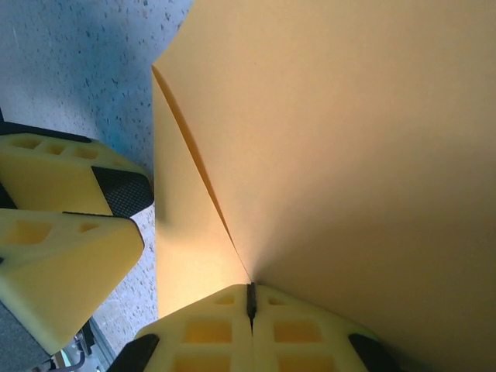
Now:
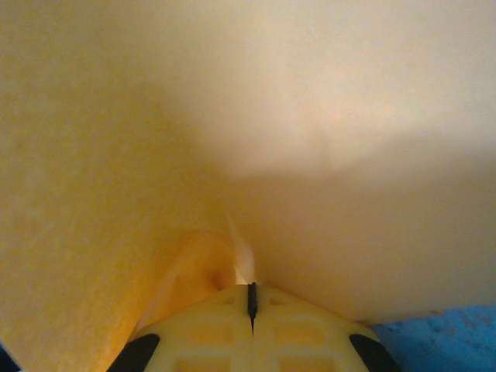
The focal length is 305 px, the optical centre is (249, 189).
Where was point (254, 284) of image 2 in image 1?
on the gripper
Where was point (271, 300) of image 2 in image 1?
on the gripper
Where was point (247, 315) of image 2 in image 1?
on the gripper
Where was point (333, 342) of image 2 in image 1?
on the gripper
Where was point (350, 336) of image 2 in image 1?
on the gripper
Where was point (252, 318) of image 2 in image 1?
on the gripper
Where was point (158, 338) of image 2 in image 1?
on the gripper
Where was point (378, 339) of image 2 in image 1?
on the gripper
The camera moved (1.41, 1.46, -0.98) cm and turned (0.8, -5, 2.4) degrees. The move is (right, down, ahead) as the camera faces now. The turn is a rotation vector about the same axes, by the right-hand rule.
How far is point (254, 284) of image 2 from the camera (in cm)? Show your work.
Match in image 1: it moves with the camera, so can't triangulate
Depth ≈ 8.9 cm
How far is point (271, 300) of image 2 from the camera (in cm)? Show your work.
Match in image 1: it moves with the camera, so can't triangulate
Depth ≈ 7.8 cm
